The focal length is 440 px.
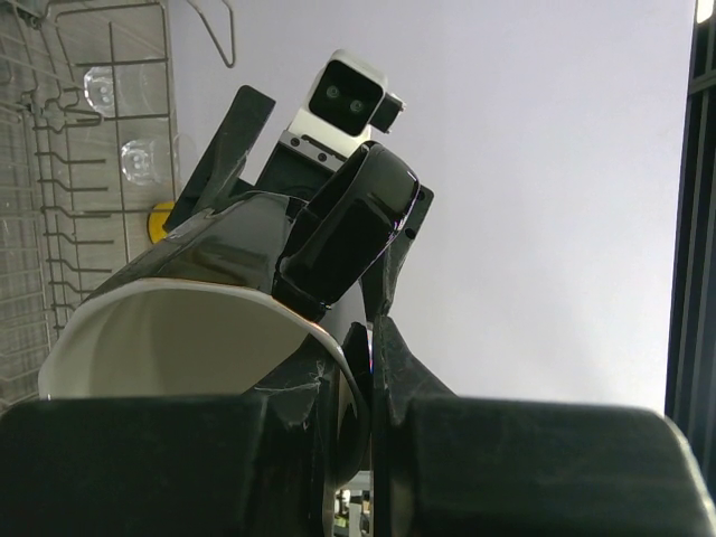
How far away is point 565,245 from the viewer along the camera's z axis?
83.0 centimetres

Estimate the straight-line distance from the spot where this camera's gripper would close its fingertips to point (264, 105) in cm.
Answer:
16.8

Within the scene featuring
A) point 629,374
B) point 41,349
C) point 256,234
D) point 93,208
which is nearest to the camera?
point 256,234

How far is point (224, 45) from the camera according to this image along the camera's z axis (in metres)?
0.838

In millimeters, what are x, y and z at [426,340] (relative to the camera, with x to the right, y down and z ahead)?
(139, 143, 888)

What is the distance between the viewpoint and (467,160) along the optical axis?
0.823 m

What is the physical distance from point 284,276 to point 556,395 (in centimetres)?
91.8

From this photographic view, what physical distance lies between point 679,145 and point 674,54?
158 mm

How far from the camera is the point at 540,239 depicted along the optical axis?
2.732ft

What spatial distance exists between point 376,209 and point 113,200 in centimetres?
65.2

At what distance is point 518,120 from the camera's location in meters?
0.802

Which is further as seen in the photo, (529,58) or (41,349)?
(529,58)

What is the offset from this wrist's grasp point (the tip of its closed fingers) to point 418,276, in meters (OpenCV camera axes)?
(0.122, -0.004, 0.719)

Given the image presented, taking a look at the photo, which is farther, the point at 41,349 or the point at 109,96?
the point at 109,96

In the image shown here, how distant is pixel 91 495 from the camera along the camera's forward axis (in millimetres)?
30

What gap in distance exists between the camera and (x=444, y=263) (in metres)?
0.859

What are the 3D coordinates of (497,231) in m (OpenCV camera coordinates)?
(0.266, -0.075, 0.839)

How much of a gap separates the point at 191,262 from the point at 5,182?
0.505 meters

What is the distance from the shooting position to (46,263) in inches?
20.43

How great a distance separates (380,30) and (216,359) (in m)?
0.812

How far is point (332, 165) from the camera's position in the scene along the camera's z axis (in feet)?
0.951

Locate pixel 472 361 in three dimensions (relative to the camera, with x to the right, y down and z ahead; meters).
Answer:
(0.232, 0.186, 0.886)

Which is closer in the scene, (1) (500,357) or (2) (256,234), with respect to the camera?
(2) (256,234)

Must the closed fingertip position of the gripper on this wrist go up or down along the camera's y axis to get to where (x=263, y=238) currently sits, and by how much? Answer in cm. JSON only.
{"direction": "up", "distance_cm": 2.6}

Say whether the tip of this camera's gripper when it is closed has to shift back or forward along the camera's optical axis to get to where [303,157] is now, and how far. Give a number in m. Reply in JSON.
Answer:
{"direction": "forward", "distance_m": 0.137}

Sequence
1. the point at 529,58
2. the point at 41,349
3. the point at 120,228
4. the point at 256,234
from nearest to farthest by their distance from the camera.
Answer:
the point at 256,234 → the point at 41,349 → the point at 120,228 → the point at 529,58

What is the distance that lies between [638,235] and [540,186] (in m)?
0.205
